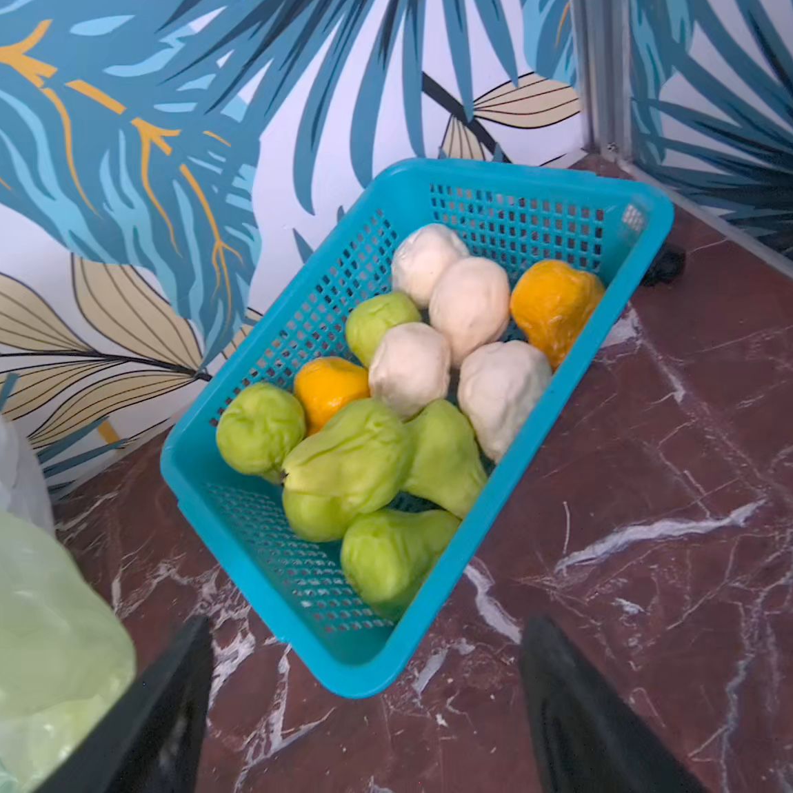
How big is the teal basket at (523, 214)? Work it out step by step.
Real size ≈ 36.1 cm
Edges: (253, 607), (523, 166)
Size in the image = √((523 − 253)² + (607 − 166)²) = 517 px
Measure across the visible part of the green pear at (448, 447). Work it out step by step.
Real size ≈ 6.4 cm
Edges: (424, 498), (464, 415)
Size in the image = √((464 − 424)² + (498 − 415)²) = 92 px
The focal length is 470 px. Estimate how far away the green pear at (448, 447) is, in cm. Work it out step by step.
Distance = focal length × real size / size in the image = 470 × 6.4 / 92 = 32.7 cm
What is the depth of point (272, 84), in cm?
41.6
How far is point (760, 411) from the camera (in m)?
0.315
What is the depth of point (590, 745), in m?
0.067
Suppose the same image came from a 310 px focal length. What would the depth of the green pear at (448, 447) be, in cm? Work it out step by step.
Distance = focal length × real size / size in the image = 310 × 6.4 / 92 = 21.6 cm
